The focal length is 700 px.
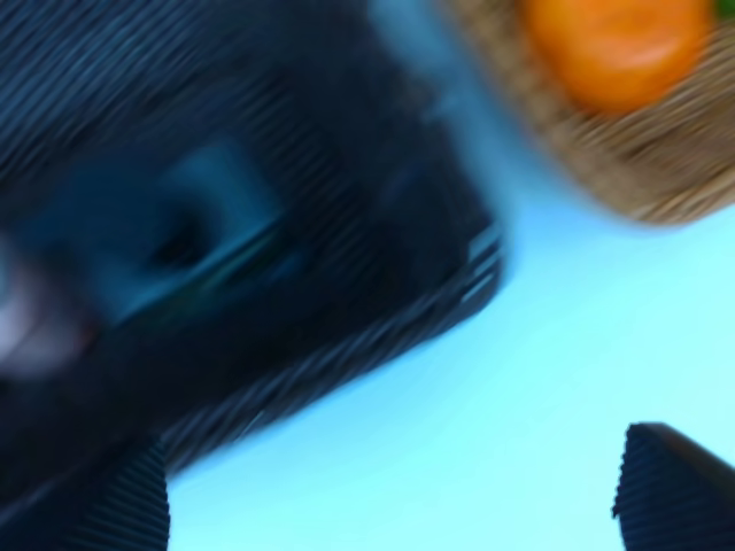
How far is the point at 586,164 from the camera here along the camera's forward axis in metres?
0.292

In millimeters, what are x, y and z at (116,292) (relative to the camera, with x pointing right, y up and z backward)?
(-119, -9, -336)

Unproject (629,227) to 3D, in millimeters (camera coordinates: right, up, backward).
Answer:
(126, 22, -335)

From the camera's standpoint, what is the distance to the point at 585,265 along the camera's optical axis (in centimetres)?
33.5

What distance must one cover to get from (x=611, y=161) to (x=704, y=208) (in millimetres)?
44

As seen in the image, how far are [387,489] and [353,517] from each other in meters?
0.021

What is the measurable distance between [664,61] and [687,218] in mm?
66

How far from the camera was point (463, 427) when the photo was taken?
33.2 cm

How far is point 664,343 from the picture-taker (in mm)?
332

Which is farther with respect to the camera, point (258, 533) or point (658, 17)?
point (258, 533)

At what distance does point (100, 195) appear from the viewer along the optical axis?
13.30 inches

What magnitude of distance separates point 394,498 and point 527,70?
20.3cm

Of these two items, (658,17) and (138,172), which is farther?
(138,172)

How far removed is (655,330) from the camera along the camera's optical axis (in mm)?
333

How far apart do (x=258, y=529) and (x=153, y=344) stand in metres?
0.101

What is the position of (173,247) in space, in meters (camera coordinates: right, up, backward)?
(-0.092, 0.012, -0.337)

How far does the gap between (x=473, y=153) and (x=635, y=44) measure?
0.277ft

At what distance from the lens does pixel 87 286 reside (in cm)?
33.7

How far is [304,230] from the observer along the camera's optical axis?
13.15 inches

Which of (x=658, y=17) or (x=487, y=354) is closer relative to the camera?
(x=658, y=17)

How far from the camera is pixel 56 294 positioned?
0.337m
